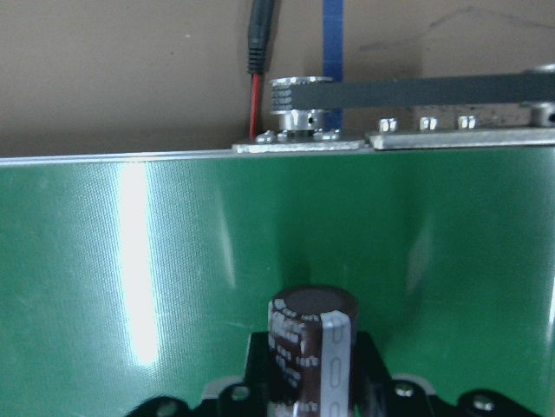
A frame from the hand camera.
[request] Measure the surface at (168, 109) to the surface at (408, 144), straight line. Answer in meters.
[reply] approximately 0.129 m
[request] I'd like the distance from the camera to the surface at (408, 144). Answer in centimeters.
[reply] approximately 14.2 cm
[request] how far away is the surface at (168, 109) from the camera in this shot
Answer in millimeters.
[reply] approximately 212 mm
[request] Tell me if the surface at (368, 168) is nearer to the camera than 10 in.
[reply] yes
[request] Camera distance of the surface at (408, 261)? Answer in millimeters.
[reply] approximately 156 mm
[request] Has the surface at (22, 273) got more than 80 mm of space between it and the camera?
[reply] yes
